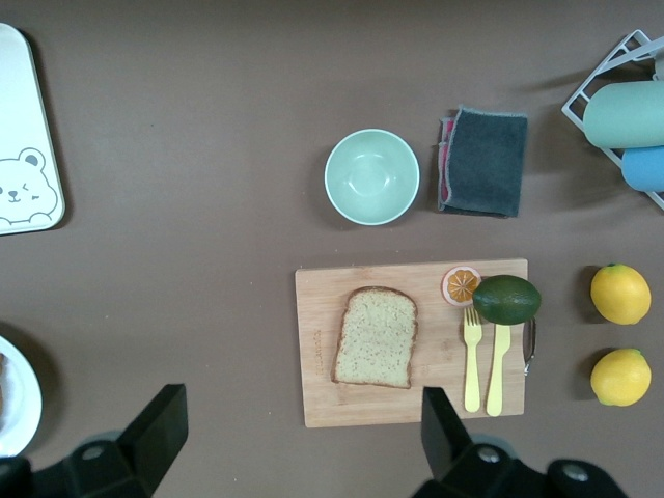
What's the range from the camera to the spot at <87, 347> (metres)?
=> 0.587 metres
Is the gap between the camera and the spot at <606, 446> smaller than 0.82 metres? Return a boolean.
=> True
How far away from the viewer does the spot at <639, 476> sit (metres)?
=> 0.628 metres
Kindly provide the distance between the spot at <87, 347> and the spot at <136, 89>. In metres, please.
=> 0.376 metres
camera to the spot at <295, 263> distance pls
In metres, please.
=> 0.576 metres
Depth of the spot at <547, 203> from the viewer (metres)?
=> 0.569 metres
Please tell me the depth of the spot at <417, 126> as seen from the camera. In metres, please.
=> 0.553 metres
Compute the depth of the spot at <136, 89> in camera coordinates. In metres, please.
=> 0.540 metres
